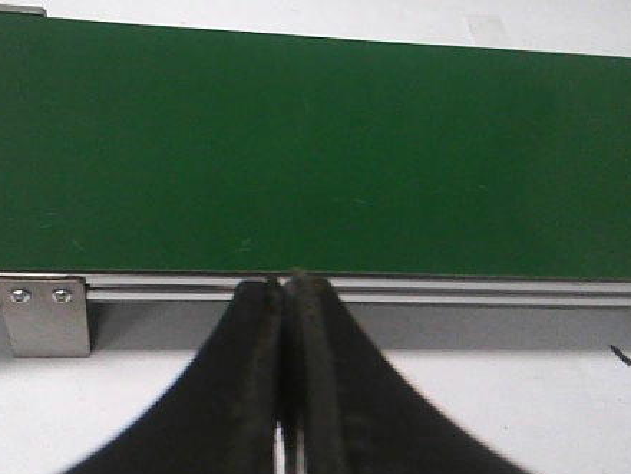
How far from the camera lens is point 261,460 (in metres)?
0.07

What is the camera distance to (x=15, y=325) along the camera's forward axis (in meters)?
0.30

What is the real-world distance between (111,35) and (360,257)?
0.17 metres

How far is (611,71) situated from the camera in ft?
1.35

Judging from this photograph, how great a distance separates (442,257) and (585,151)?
0.373 feet

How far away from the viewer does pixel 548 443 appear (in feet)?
1.16

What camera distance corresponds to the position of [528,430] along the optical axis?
35.5 centimetres

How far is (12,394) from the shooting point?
0.31 metres

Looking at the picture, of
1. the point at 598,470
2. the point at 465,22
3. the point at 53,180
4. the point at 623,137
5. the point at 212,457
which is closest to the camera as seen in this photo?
the point at 212,457

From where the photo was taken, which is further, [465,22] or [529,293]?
[465,22]

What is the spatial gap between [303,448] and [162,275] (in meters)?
0.20

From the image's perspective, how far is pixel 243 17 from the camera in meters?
0.48

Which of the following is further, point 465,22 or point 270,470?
point 465,22

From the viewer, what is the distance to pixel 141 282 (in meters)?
0.28

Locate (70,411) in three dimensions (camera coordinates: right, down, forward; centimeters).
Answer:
(-10.8, 7.6, 31.6)

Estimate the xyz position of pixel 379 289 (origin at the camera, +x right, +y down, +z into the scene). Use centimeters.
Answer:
(2.7, 2.2, 30.9)

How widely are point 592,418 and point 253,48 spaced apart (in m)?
0.25

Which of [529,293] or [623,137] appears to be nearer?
[529,293]

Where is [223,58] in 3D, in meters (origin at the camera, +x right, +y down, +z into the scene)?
(-0.048, -0.093, 0.357)

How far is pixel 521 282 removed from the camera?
318 millimetres

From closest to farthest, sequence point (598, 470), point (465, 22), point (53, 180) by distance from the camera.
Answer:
point (53, 180) → point (598, 470) → point (465, 22)

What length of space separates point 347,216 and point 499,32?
0.28m
